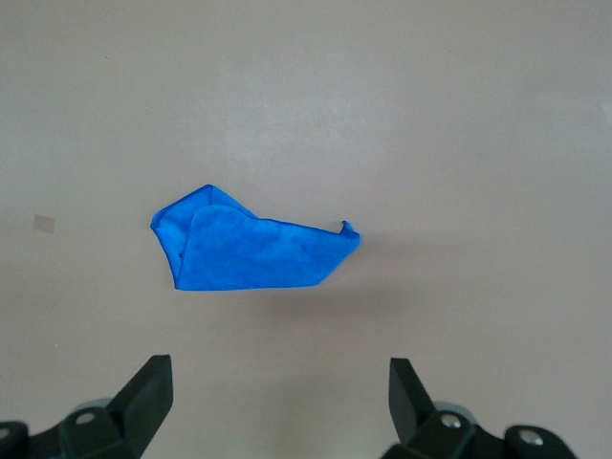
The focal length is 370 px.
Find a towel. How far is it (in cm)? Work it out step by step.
Pixel: (220, 248)
Edge pixels: (158, 237), (360, 237)
Size in the image = 360 − 158 = 202 px
Real size ≈ 30.0 cm
Distance = focal length × real size / size in the image = 370 × 30.0 / 202 = 55.0 cm
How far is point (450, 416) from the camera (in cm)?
10.5
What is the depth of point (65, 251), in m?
0.562
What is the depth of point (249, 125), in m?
0.537
